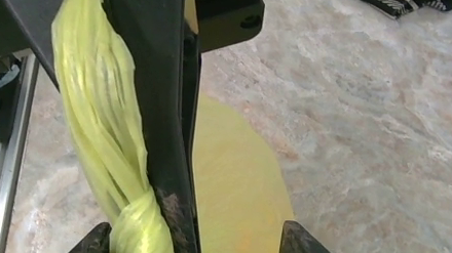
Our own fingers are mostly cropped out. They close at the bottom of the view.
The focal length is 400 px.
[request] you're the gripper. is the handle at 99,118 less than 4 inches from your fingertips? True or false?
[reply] True.
